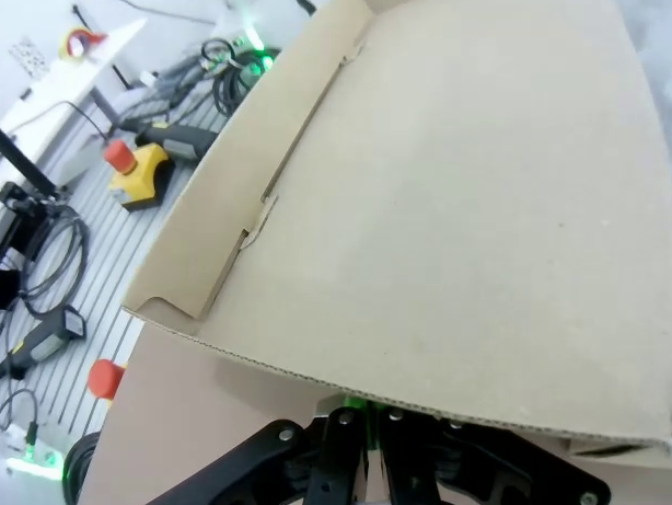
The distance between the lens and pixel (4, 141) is 15.2 inches.
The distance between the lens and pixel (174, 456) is 8.9 inches.
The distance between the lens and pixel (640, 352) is 3.2 inches.
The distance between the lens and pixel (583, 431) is 3.2 inches.
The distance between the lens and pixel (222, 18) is 22.8 inches.
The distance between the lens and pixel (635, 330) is 3.4 inches.
